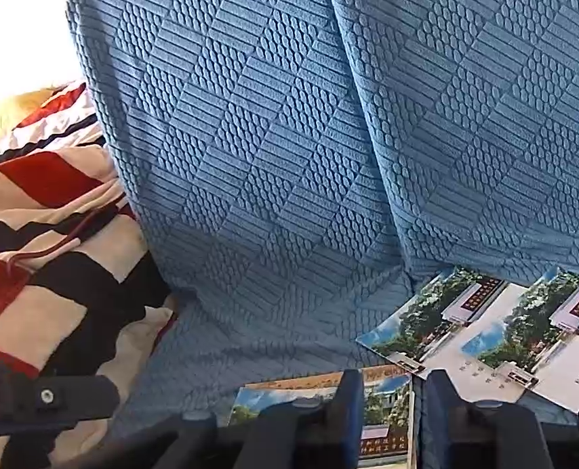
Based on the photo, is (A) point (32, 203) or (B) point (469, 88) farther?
(A) point (32, 203)

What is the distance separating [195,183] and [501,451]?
60.3 cm

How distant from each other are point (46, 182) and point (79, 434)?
1.371 ft

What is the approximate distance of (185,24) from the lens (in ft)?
1.824

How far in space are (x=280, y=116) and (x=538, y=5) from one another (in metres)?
0.312

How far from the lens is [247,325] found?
639 mm

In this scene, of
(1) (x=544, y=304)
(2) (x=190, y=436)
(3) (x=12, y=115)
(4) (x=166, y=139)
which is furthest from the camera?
(3) (x=12, y=115)

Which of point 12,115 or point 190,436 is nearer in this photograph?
point 190,436

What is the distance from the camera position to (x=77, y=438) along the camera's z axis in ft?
1.661

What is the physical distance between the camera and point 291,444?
0.257 ft

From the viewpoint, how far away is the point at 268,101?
57.1cm

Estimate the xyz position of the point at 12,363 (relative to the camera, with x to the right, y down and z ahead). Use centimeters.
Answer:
(-31.5, 13.3, 48.7)

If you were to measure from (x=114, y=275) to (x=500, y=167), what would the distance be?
1.649ft

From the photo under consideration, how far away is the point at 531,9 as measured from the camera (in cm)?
44.3

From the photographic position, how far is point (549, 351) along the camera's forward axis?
41.8 cm

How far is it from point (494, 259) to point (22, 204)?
2.275 ft

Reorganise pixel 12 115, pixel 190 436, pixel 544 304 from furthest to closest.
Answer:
pixel 12 115 > pixel 544 304 > pixel 190 436

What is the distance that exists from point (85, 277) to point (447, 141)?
1.554 feet

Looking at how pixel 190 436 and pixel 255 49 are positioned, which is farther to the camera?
pixel 255 49

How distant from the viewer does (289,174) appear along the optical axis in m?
0.604

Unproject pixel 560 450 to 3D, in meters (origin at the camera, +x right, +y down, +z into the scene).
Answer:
(0.046, 0.038, 0.072)

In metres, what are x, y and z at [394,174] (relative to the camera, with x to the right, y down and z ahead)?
(0.114, -0.066, 0.543)

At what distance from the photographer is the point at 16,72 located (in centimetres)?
181.7
